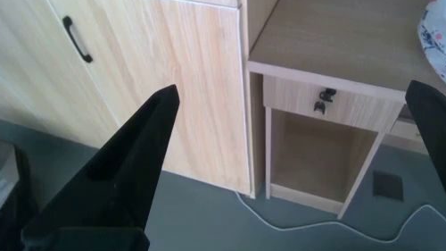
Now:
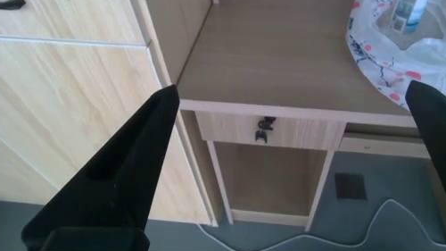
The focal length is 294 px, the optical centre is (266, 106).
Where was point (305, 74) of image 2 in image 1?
[370, 56]
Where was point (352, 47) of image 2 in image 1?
[422, 36]
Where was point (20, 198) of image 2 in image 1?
[91, 142]
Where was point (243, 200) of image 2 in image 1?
[284, 176]
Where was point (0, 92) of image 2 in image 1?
[105, 38]
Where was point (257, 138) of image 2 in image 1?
[315, 109]
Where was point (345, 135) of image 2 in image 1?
[399, 118]
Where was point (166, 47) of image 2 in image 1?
[251, 14]
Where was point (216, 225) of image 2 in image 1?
[253, 197]
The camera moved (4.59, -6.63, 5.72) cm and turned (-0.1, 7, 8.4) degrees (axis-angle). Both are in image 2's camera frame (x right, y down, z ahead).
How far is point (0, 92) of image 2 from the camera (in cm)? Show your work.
In image 1: (105, 38)
Lens distortion: too large to triangulate
Estimated depth ≈ 54.8 cm
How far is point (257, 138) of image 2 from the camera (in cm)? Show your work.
In image 1: (315, 109)
Lens distortion: small
Without the rotation = (315, 109) rotated by (0.1, -7, -8.4) degrees = (279, 104)
Shift in y = 104 - 138 = -34 px
Pixels from centre = 104 - 106 = -2 px
Depth = (focal length · move down - pixels from centre · move ahead) / shift = (294 · (-6.63) - (-2) · 5.72) / (-34) = (-1949.22 - (-11.44)) / (-34) = -1937.78 / (-34) = 57.0 cm
